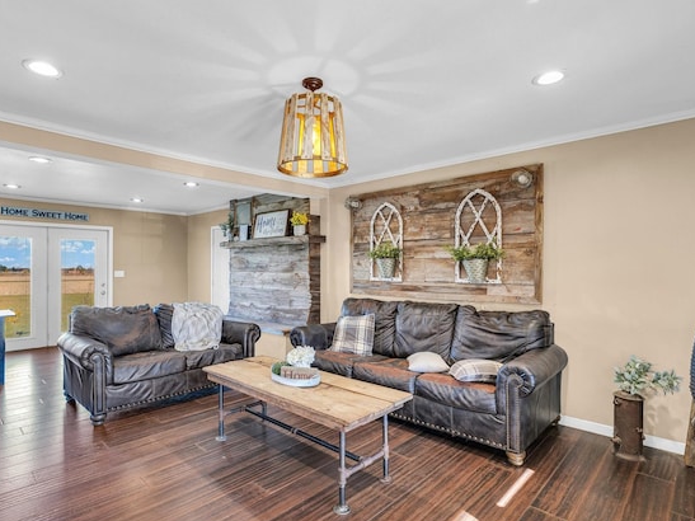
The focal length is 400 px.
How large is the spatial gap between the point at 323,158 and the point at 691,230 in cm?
273

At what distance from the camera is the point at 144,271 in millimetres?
7602

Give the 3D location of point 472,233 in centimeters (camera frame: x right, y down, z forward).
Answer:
(123, -27, 403)

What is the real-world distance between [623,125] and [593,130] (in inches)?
7.6

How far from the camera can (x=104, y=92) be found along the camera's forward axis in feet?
8.25

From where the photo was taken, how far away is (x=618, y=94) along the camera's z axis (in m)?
2.68

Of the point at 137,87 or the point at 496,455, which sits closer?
the point at 137,87

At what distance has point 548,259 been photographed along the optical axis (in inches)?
142

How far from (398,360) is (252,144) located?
95.6 inches

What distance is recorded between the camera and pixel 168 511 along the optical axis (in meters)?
2.18

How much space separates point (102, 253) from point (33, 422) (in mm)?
4390

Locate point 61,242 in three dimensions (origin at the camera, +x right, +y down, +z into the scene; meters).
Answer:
(-4.88, -0.31, 6.62)

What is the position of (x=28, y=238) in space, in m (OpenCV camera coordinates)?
(-5.18, -0.36, 6.28)

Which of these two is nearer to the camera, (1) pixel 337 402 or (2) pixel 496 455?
(1) pixel 337 402

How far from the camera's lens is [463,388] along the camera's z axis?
299 cm

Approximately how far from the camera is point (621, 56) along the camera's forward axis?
220 cm

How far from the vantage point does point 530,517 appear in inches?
87.1

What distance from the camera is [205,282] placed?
771 centimetres

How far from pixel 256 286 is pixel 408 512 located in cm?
435

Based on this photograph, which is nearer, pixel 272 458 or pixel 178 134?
pixel 272 458

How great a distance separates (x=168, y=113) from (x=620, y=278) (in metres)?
3.70
